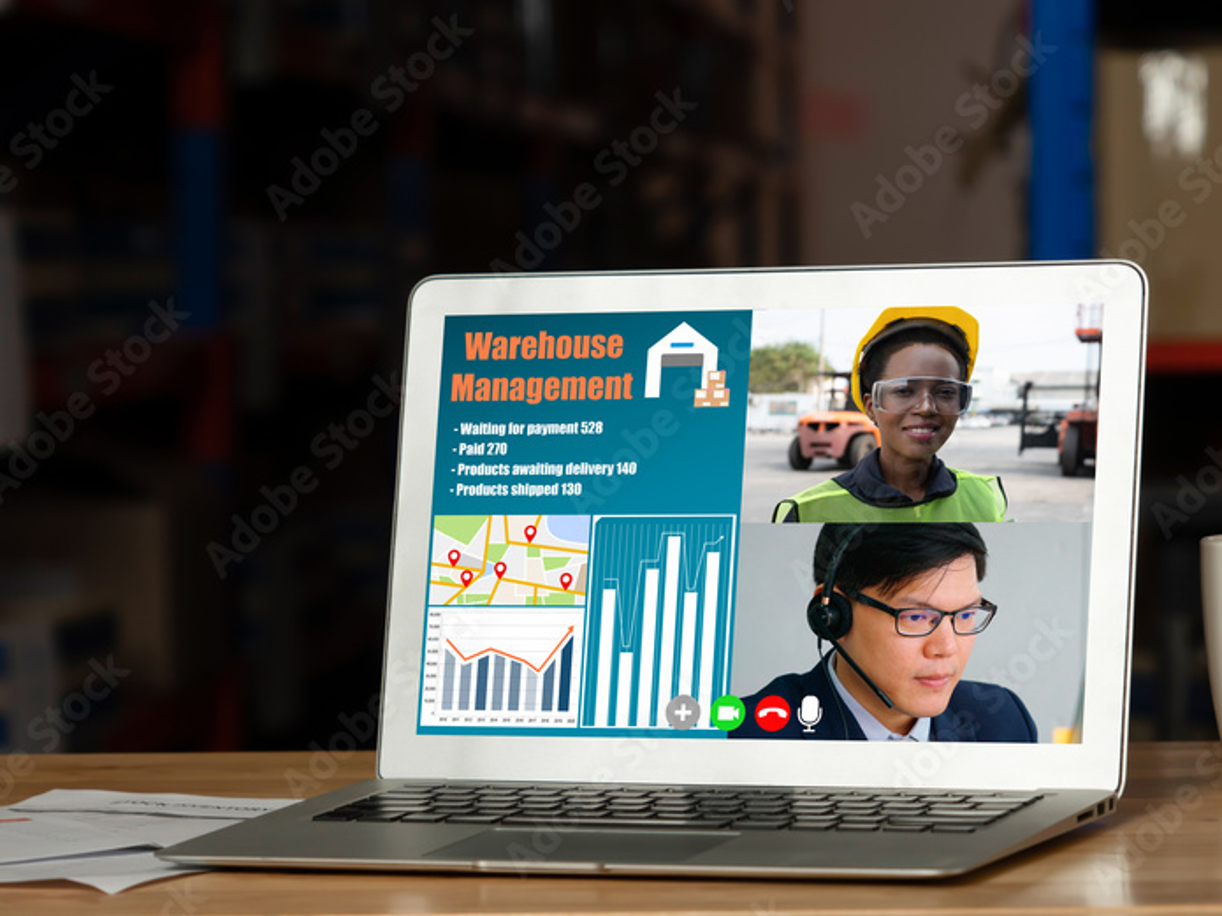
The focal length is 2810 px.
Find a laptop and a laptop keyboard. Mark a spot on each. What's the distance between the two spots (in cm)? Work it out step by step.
Laptop: at (716, 607), depth ≈ 115.9 cm
Laptop keyboard: at (683, 806), depth ≈ 110.6 cm
Offset in the image plane ≈ 7.8 cm
Depth offset = 115.9 - 110.6 = 5.3 cm
Total distance = √(offset in the image plane² + depth offset²) = √(7.8² + 5.3²) = 9.4 cm
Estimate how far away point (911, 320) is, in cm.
117.1
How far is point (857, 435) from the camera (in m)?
1.160
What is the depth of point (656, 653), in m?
1.161
